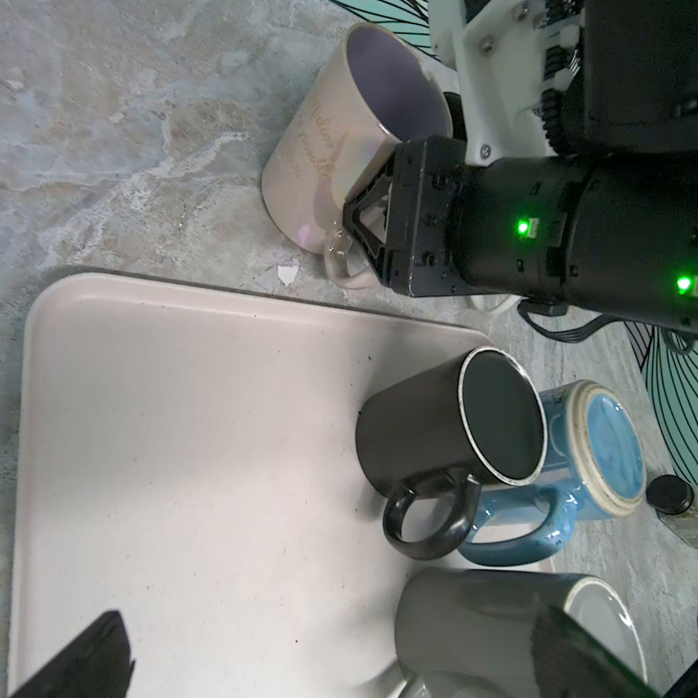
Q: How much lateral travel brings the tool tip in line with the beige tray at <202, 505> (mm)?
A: 72 millimeters to the left
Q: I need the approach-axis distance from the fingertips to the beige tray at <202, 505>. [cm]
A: 12.6 centimeters
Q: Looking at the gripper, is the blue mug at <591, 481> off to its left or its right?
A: right
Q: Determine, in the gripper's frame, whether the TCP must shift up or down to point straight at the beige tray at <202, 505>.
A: down
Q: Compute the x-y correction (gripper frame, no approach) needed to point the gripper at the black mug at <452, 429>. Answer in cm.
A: 7.0 centimeters to the right and 5.1 centimeters down
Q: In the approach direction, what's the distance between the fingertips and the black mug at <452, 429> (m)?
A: 0.147 meters
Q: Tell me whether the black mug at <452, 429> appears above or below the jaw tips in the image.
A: above
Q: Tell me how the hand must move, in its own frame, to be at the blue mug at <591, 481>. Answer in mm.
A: 160 millimeters to the right, 88 millimeters down and 149 millimeters forward
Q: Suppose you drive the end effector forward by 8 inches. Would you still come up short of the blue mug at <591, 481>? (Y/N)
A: N
